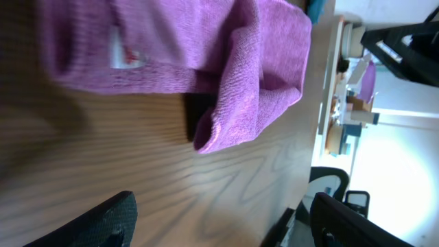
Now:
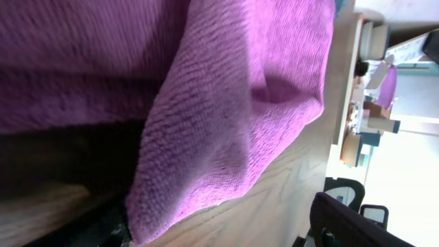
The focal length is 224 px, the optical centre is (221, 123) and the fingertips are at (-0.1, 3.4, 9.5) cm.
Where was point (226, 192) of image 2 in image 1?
[244, 133]
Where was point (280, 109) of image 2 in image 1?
[272, 92]
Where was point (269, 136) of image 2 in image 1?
[267, 106]
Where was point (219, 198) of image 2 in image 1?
[240, 138]
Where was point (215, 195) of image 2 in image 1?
[238, 135]
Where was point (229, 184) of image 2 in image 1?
[247, 127]
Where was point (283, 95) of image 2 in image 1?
[275, 85]
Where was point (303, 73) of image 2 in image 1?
[290, 70]
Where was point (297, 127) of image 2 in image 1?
[284, 104]
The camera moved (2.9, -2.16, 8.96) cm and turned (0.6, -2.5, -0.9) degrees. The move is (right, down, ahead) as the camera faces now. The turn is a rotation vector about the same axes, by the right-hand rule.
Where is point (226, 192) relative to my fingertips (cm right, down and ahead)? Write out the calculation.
Same point in image 1: (244, 133)
Lens distortion: small
Corrected for the turn = (244, 133) rotated by (-0.6, 2.5, 0.9) degrees = (254, 136)
Parallax in y = 136 − 192 = -56 px
Pixels from centre = 136 − 123 = 13 px
Depth = (focal length × move down − pixels from centre × move ahead) ÷ parallax = (224 × (-2.16) − 13 × 8.96) ÷ (-56) = (-483.84 − 116.48) ÷ (-56) = -600.32 ÷ (-56) = 10.7 cm
Right of the camera = (x − centre x) × depth ÷ focal length = (226 − 221) × 10.7 ÷ 224 = 0.2 cm
Down from the camera = (y − centre y) × depth ÷ focal length = (192 − 123) × 10.7 ÷ 224 = 3.3 cm
Offset = (right, down, depth) − fingertips = (0.2, 3.3, 10.7) − (-0.1, 3.4, 9.5) = (0.3, -0.1, 1.2) cm
Between the fingers? maybe
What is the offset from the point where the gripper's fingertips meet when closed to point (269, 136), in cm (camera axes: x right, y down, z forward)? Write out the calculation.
Same point in image 1: (267, 106)
Lens distortion: small
Corrected for the turn = (267, 106) rotated by (-0.6, 2.5, 0.9) degrees = (277, 109)
Parallax in y = 109 − 136 = -27 px
Pixels from centre = 109 − 123 = -14 px
Depth = (focal length × move down − pixels from centre × move ahead) ÷ parallax = (224 × (-2.16) − (-14) × 8.96) ÷ (-27) = (-483.84 − (-125.44)) ÷ (-27) = -358.4 ÷ (-27) = 13.3 cm
Right of the camera = (x − centre x) × depth ÷ focal length = (269 − 221) × 13.3 ÷ 224 = 2.9 cm
Down from the camera = (y − centre y) × depth ÷ focal length = (136 − 123) × 13.3 ÷ 224 = 0.8 cm
Offset = (right, down, depth) − fingertips = (2.9, 0.8, 13.3) − (-0.1, 3.4, 9.5) = (3.0, -2.6, 3.8) cm
Between the fingers? no
